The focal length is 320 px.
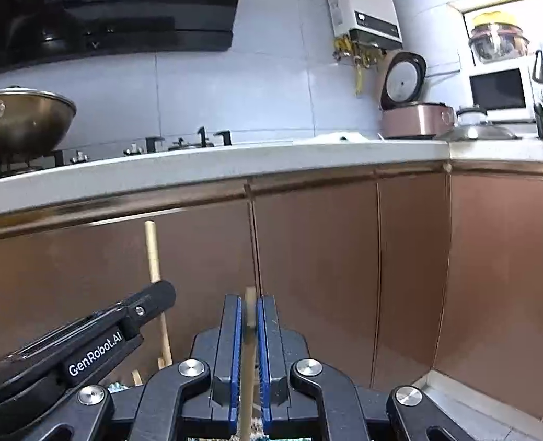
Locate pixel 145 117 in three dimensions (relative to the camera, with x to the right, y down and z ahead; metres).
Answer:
(-0.391, -0.324, 0.920)

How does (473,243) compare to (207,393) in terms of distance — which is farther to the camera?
(473,243)

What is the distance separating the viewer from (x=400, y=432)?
5.5 cm

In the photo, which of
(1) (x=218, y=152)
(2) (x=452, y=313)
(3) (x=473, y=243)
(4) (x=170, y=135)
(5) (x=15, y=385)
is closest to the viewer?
(5) (x=15, y=385)

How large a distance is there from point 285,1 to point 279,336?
1.381m

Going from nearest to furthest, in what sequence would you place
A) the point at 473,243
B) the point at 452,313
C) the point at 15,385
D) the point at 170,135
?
the point at 15,385 < the point at 473,243 < the point at 452,313 < the point at 170,135

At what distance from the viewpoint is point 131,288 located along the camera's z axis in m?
0.422

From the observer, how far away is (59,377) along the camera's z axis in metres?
0.083

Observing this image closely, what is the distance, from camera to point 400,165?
672mm

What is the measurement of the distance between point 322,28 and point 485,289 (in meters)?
1.169

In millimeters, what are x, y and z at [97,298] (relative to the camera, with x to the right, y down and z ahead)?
(-244, 111, 398)

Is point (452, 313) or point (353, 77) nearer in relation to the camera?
point (452, 313)

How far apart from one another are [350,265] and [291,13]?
1.066 metres

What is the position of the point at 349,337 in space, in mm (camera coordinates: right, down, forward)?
(173, 255, 658)

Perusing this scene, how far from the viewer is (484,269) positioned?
28.25 inches

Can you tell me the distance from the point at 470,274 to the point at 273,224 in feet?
2.012

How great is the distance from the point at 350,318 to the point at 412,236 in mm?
250

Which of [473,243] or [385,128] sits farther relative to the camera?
[385,128]

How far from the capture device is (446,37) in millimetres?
1157

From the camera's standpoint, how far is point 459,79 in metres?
1.150

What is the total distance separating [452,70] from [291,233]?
1.224 meters

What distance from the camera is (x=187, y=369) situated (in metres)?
0.077

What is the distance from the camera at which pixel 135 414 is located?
2.31 inches
